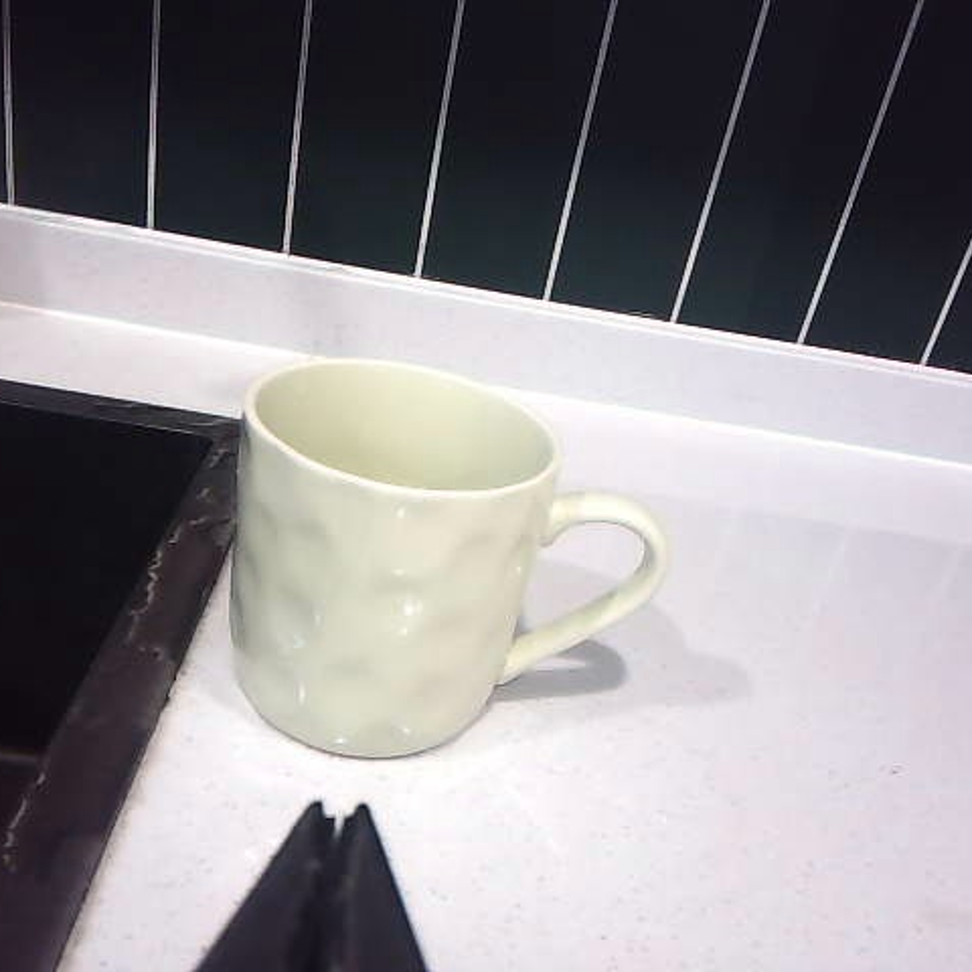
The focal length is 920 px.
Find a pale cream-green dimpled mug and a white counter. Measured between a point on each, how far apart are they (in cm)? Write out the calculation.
Pale cream-green dimpled mug: at (391, 557), depth ≈ 23.1 cm
White counter: at (786, 750), depth ≈ 30.5 cm
Difference across the image ≈ 14.4 cm
Depth difference = 30.5 - 23.1 = 7.4 cm
Straight-line distance = √(difference across the image² + depth difference²) = √(14.4² + 7.4²) = 16.2 cm
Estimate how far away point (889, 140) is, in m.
0.51
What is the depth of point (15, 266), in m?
0.53
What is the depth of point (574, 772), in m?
0.28
